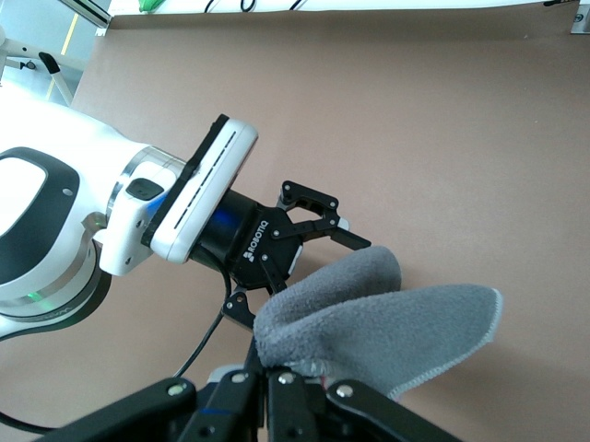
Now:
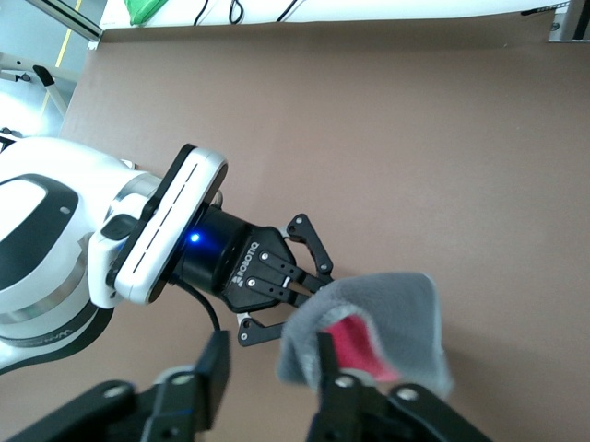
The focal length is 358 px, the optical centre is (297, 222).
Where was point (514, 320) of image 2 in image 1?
[528, 316]
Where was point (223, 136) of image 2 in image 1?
hidden
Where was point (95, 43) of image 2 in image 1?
[103, 30]
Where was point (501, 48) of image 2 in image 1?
[521, 39]
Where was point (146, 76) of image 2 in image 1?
[154, 64]
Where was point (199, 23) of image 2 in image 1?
[210, 10]
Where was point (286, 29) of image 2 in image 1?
[298, 17]
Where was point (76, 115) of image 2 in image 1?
[83, 102]
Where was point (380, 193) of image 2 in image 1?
[392, 186]
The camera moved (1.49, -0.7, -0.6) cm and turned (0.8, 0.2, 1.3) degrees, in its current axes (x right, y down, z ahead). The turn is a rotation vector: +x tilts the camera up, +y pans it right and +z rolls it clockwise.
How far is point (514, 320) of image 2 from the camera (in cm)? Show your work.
In image 1: (528, 316)
Lens distortion: small
With the camera's turn undone = (528, 316) rotated by (-0.8, -0.2, -1.3) degrees = (529, 316)
Parallax in x = 529 - 514 = 15 px
Pixels from centre = 529 - 297 = 232 px
Depth = (focal length · move right - pixels from centre · move ahead) / parallax = (358 · 1.49 - 232 · (-0.6)) / 15 = (533.42 - (-139.2)) / 15 = 672.62 / 15 = 44.8 cm
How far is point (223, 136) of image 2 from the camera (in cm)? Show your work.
In image 1: hidden, so can't triangulate
Depth ≈ 75.1 cm
